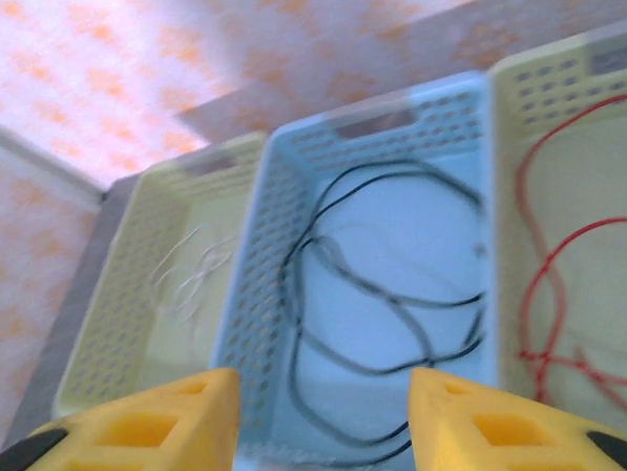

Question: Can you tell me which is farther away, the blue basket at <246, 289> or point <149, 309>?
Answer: That's point <149, 309>.

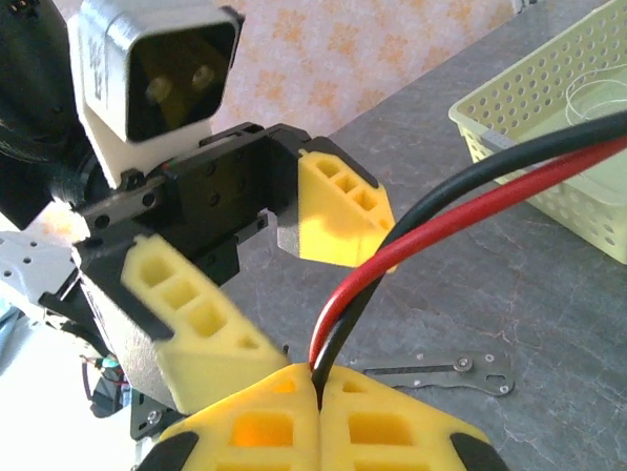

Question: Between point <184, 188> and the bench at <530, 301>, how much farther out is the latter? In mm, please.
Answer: Close to 163 mm.

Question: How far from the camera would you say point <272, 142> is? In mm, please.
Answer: It's about 197 mm away.

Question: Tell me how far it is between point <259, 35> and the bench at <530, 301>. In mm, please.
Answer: It's about 537 mm.

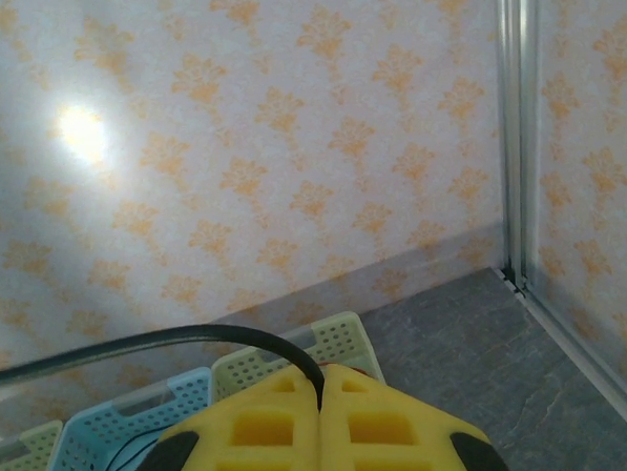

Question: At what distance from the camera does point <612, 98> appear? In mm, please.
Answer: 375 mm from the camera.

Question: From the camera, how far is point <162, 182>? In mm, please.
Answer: That's 491 mm.

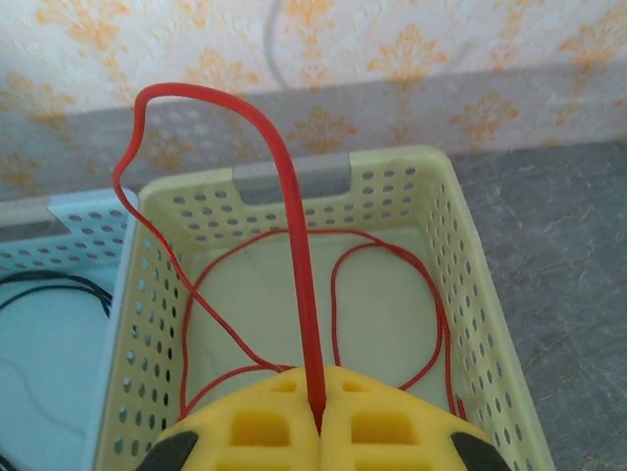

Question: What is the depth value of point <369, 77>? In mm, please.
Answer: 312 mm from the camera.

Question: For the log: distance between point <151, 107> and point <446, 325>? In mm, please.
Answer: Roughly 279 mm in a straight line.

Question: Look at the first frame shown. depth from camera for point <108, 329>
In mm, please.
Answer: Approximately 462 mm.

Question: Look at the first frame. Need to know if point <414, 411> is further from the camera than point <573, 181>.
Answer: No.

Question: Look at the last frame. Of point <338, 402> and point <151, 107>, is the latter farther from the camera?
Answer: Yes.

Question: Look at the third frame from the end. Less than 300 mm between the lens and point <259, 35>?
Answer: No.

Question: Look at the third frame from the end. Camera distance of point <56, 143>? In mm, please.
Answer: About 192 mm.

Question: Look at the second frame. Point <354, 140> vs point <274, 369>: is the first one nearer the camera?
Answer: No.

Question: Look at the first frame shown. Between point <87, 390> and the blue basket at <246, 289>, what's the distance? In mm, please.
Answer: approx 227 mm

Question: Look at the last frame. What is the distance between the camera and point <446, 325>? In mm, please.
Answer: 286 mm, roughly.

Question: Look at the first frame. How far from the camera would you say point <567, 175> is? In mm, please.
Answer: The camera is 315 mm from point <567, 175>.

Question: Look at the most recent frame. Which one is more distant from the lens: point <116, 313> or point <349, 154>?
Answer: It would be point <349, 154>.

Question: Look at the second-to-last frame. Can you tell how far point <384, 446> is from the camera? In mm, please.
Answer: About 61 mm.

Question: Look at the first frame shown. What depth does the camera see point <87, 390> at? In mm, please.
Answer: That's 435 mm.

